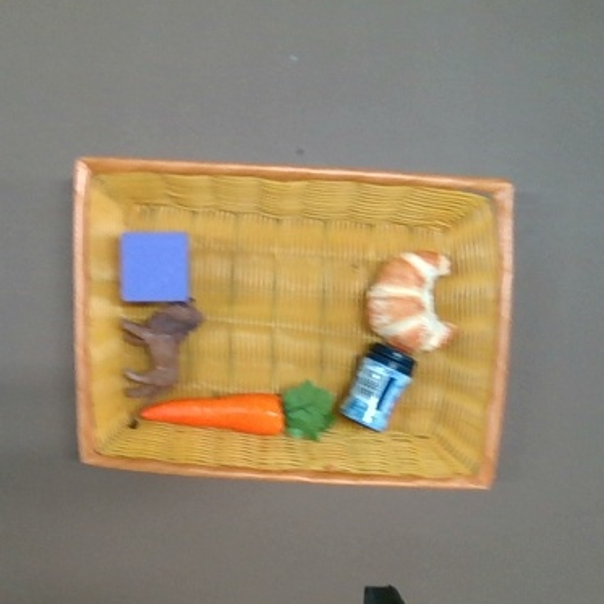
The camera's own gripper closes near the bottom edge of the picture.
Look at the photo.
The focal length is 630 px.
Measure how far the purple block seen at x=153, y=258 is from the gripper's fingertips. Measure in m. 0.429 metres
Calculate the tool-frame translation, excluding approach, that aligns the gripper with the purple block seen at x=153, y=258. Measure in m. left 0.048 metres / up 0.113 metres
